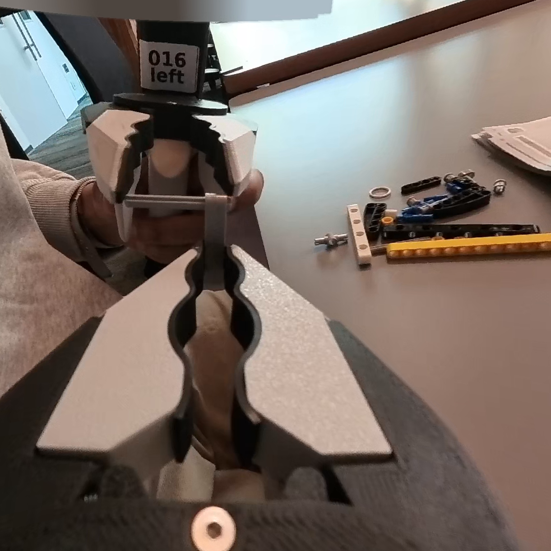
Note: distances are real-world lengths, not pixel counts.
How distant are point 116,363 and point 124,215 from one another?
0.116m

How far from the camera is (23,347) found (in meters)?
0.183

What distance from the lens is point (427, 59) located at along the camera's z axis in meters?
0.582

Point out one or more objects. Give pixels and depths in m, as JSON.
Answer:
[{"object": "grey axle", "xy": [164, 202], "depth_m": 0.132}, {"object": "yellow beam", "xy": [485, 243], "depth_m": 0.246}, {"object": "white beam", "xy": [359, 233], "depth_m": 0.280}, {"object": "light grey beam", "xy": [216, 231], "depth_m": 0.136}]

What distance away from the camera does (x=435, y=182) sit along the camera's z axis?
31.8 cm

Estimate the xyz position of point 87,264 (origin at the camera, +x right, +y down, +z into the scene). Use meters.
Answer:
(-0.174, -0.011, 0.311)

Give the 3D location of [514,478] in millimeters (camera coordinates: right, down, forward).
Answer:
(89, 77, 155)

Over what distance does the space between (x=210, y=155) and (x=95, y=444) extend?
0.150 meters

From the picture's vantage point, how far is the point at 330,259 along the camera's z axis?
0.896 feet

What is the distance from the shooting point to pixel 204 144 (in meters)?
0.188

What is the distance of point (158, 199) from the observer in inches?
5.20

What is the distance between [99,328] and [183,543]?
2.12 inches

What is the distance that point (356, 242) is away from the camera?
10.62 inches

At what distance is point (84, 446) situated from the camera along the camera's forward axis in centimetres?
5.9

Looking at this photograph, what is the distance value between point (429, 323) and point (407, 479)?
164 millimetres
